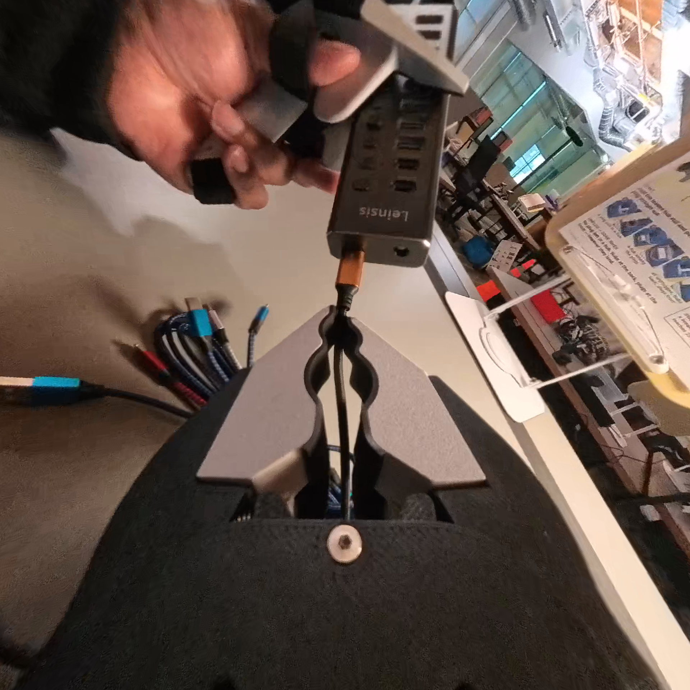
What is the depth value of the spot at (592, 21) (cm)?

In this image, the depth of the spot at (592, 21) is roughly 435 cm.

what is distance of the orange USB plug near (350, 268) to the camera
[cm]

In camera coordinates, the orange USB plug near (350, 268) has a depth of 14 cm.

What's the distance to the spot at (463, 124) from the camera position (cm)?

The estimated depth of the spot at (463, 124) from the camera is 434 cm.

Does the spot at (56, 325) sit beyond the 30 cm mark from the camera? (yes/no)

no

